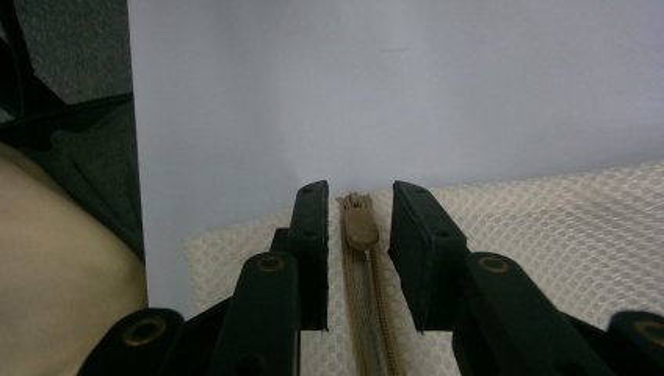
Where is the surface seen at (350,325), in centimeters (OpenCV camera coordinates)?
(0.6, 4.1, 10.1)

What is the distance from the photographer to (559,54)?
15.7 cm

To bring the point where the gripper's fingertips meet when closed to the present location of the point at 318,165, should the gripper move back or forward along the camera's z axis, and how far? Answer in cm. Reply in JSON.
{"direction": "forward", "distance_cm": 3.1}

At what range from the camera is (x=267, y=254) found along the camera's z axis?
71mm

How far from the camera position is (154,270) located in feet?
0.439

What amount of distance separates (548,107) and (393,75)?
2.80 inches

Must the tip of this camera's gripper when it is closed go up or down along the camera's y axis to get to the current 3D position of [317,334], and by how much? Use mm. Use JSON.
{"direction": "down", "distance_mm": 37}

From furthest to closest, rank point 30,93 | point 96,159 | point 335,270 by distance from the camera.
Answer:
1. point 30,93
2. point 96,159
3. point 335,270

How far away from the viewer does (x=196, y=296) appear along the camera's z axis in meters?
0.119

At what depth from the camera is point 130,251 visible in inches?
8.21

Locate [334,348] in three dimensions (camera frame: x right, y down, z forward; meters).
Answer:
(0.001, 0.047, 0.100)

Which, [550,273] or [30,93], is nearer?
[550,273]

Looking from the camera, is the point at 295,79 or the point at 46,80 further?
the point at 46,80

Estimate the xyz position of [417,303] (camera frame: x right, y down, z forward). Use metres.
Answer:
(0.019, 0.026, 0.076)

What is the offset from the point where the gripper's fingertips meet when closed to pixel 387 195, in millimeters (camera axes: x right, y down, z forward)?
(14, -4, 25)

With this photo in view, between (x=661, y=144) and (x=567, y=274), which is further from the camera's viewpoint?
(x=661, y=144)

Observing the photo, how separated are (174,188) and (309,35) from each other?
90 millimetres

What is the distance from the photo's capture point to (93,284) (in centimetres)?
18.6

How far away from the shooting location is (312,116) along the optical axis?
0.484 feet

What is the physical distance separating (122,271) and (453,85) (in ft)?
0.678

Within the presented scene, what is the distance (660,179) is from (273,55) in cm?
15.9

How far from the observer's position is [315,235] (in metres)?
0.074

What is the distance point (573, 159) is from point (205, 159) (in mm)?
159

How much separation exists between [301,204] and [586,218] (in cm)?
11.6

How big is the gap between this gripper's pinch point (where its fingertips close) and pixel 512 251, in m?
0.058

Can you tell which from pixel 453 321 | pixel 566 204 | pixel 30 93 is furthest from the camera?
pixel 30 93

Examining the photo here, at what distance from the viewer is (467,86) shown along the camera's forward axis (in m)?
0.152
